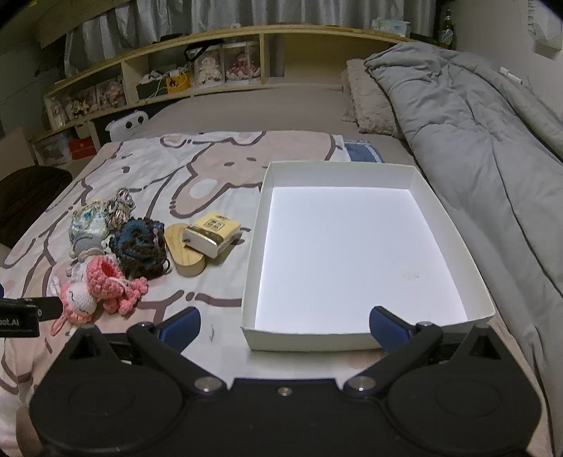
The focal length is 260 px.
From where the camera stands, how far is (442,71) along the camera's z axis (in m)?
0.584

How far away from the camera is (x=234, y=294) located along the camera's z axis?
29.9 cm

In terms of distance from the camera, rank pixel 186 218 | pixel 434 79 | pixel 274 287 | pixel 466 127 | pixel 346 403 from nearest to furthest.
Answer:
pixel 346 403, pixel 274 287, pixel 186 218, pixel 466 127, pixel 434 79

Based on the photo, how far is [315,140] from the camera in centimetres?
57.6

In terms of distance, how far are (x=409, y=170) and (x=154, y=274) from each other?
445mm

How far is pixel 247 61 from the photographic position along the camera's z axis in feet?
3.105

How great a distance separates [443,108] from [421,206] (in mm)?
352

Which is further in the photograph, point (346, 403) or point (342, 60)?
point (342, 60)

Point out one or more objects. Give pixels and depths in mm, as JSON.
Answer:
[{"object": "white box", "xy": [260, 225], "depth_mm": 345}]

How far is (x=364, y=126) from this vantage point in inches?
27.42

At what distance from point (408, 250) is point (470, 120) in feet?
1.458

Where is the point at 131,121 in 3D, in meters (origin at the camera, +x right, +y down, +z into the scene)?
(-0.718, -0.558, 0.945)

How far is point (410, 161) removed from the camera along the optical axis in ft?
1.926

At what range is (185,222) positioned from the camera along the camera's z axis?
391mm

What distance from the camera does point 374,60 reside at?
2.088ft

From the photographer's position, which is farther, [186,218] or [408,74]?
[408,74]

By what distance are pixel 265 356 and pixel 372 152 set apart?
0.494m

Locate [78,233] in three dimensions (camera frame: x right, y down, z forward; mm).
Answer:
(-345, -16, 329)
